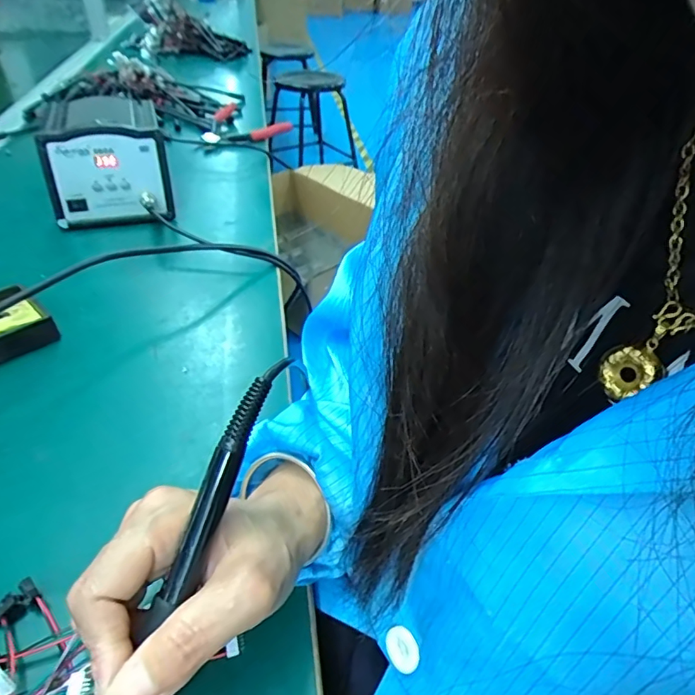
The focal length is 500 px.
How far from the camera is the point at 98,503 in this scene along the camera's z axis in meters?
0.326

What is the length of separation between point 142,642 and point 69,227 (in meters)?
0.543

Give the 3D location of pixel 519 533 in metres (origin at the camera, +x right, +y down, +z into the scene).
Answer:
(0.059, 0.064, 0.172)

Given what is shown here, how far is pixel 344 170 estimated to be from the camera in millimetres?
2609

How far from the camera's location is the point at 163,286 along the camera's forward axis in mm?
519

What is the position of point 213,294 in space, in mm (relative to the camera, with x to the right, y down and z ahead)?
(-138, -55, 516)

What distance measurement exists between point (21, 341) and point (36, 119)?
0.687 m

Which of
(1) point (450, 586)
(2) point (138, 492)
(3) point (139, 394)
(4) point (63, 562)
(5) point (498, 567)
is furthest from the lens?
(3) point (139, 394)

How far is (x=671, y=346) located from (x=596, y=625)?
8.8 cm

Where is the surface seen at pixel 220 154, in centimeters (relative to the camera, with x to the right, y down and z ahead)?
(-21.3, -32.4, 83.9)

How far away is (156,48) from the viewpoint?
150.4 centimetres

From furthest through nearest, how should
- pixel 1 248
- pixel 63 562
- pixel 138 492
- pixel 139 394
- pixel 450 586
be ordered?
pixel 1 248
pixel 139 394
pixel 138 492
pixel 63 562
pixel 450 586

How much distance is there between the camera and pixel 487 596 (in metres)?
0.179

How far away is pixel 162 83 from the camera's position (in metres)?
1.064

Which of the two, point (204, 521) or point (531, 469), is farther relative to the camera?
point (204, 521)

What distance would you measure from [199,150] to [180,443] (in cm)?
61.8

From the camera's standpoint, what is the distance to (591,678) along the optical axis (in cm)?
15.7

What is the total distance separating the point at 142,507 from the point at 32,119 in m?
0.960

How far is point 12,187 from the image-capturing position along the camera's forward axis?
684 mm

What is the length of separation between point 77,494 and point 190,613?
18.3 cm

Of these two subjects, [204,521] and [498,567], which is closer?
[498,567]

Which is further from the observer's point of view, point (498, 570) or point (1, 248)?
point (1, 248)

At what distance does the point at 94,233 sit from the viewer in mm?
609
